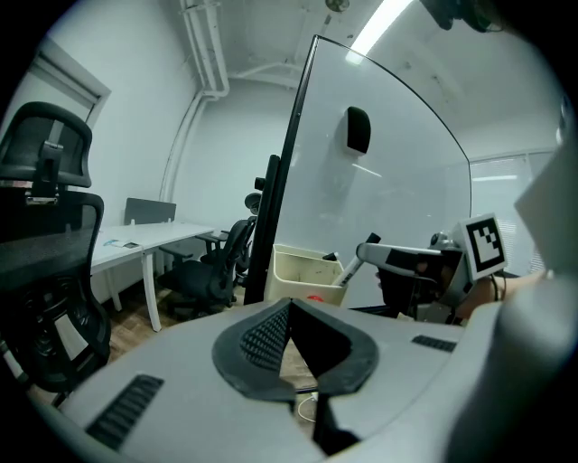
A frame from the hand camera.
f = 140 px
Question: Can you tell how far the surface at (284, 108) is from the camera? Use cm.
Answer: Approximately 162.8 centimeters.

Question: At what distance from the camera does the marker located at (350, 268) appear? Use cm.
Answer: It's roughly 18.9 centimeters from the lens.

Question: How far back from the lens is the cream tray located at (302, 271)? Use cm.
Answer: Somewhere near 22.8 centimeters.

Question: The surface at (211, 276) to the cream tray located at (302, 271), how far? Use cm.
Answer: Around 92.4 centimeters.

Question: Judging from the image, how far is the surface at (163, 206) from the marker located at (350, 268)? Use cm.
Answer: About 195.2 centimeters apart.

